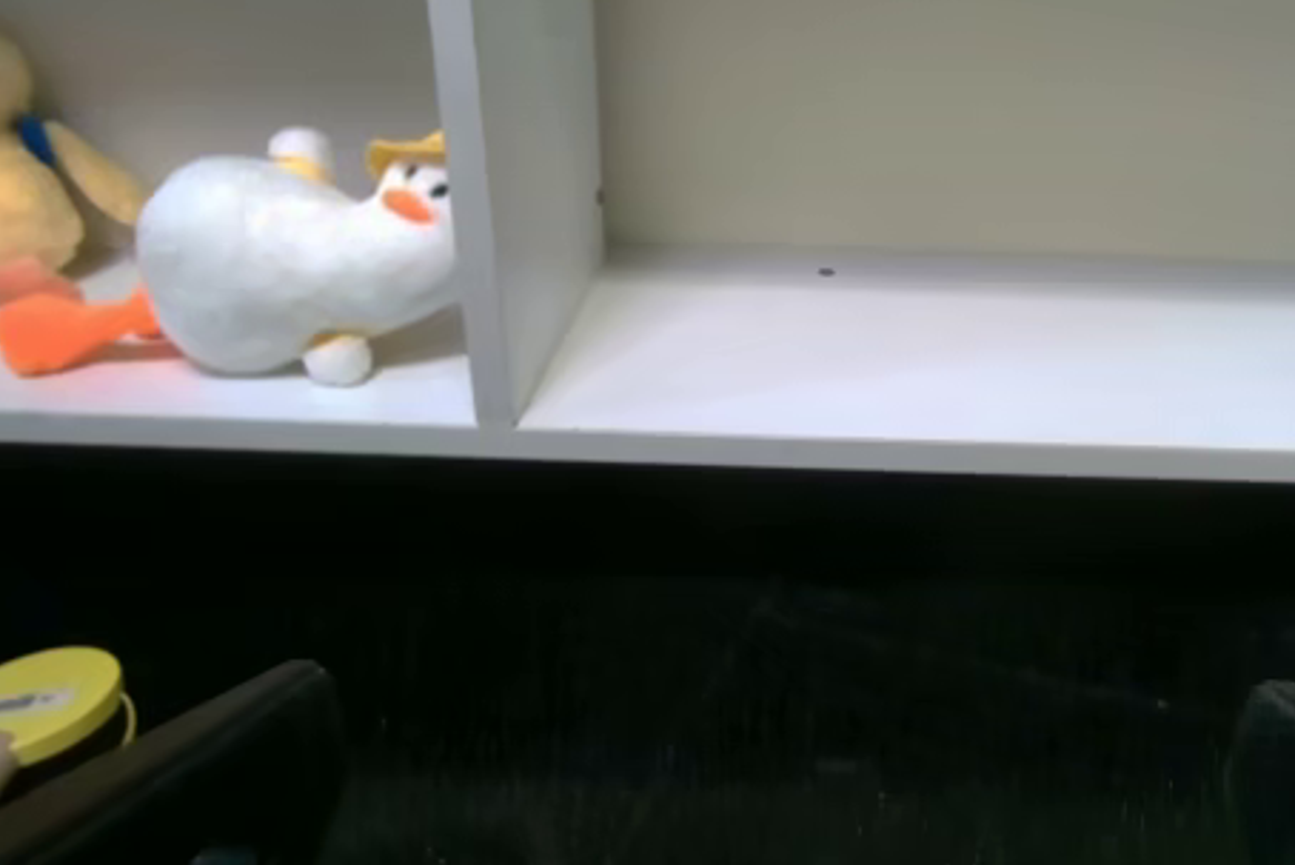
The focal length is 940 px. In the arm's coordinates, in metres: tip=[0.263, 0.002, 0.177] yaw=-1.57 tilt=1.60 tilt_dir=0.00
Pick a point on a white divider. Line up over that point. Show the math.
White divider: pixel (514, 138)
Going straight down, the gripper lands: below the image
Offset right in the image ~ -0.096 m
Offset up in the image ~ 0.238 m
Image right, in the arm's axes = (cos(yaw), sin(yaw)) = (cos(-1.57), sin(-1.57)) = (0.001, -1.000)
Image up, in the arm's axes = (-sin(yaw), cos(yaw)) = (1.000, 0.001)
Move = offset right * image right + offset up * image up = -0.096 * (0.001, -1.000) + 0.238 * (1.000, 0.001) = (0.238, 0.096) m
Goal = tip + move = (0.263, 0.002) + (0.238, 0.096) = (0.501, 0.098) m
Length of the move = sqrt(0.238**2 + 0.096**2) = 0.257 m
Lined up already (within 0.02 m)? 0.257 >= 0.02, so no
